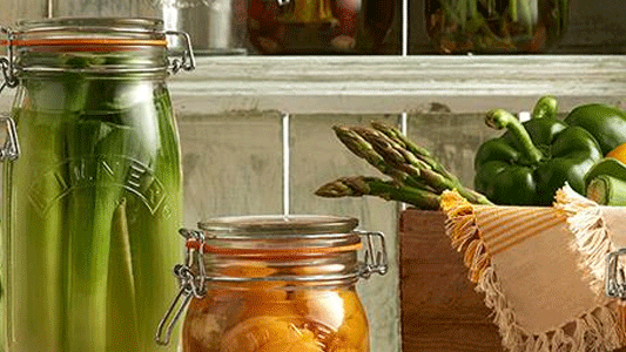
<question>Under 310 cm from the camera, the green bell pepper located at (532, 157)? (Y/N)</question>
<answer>Y</answer>
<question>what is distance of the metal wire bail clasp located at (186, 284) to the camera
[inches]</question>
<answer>Close to 57.2 in.</answer>
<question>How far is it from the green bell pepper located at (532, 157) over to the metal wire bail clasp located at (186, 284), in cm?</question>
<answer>About 47.8 cm apart.</answer>
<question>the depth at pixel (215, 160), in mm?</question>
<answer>Looks like 2277 mm.</answer>
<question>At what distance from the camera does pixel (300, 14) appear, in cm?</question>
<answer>It's about 209.6 cm away.</answer>
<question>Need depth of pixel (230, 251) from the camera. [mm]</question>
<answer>It's about 1431 mm away.</answer>
